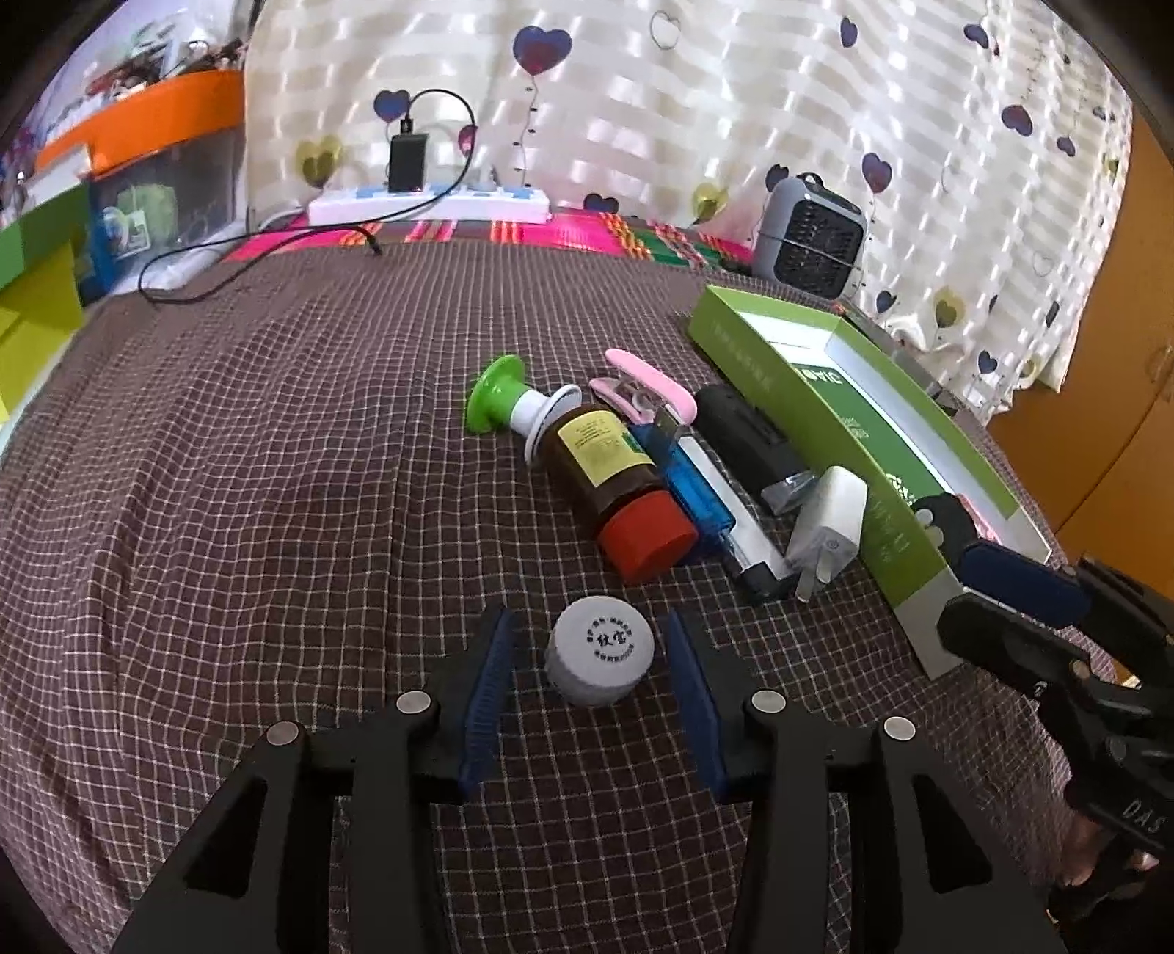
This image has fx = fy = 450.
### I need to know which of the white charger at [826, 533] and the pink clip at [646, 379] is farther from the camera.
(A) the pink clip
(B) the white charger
(A) the pink clip

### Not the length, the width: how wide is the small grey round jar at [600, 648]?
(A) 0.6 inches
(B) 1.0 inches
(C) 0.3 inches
(B) 1.0 inches

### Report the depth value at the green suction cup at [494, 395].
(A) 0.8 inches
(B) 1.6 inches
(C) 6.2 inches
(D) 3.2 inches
(C) 6.2 inches

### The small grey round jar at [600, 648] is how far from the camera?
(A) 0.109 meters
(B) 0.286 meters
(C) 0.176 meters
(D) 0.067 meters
(A) 0.109 meters

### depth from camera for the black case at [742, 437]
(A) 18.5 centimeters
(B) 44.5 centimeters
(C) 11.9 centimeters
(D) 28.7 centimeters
(A) 18.5 centimeters

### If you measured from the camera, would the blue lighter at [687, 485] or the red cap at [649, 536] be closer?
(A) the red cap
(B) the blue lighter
(A) the red cap

